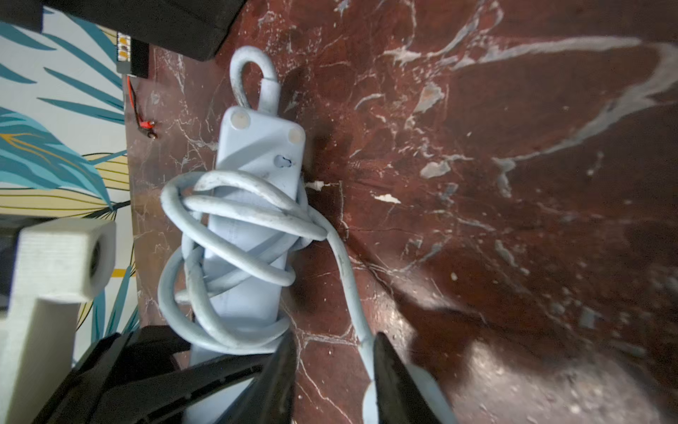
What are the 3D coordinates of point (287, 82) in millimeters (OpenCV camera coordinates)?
(-32, -82, 167)

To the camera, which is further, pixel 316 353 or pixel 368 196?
pixel 316 353

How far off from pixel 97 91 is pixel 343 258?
0.572m

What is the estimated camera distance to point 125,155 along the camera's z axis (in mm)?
469

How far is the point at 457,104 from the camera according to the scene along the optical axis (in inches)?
4.19

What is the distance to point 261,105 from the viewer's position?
0.429 feet

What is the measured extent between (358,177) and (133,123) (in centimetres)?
41.3

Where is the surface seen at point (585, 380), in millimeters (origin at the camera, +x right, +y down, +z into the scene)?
(93, 59, 88)

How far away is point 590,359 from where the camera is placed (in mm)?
87

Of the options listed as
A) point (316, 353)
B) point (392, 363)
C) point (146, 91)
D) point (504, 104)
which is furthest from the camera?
point (146, 91)

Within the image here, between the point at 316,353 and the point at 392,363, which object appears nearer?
the point at 392,363

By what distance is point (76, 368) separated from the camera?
0.125 m

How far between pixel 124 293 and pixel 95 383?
491 mm

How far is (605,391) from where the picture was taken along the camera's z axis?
8.5cm

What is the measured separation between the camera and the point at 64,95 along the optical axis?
0.400 metres

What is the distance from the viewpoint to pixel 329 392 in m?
0.164

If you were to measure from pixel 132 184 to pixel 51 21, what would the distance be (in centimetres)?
27.8

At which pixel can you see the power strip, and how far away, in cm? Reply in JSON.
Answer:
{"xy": [256, 154], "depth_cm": 12.1}

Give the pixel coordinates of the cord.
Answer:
(345, 264)
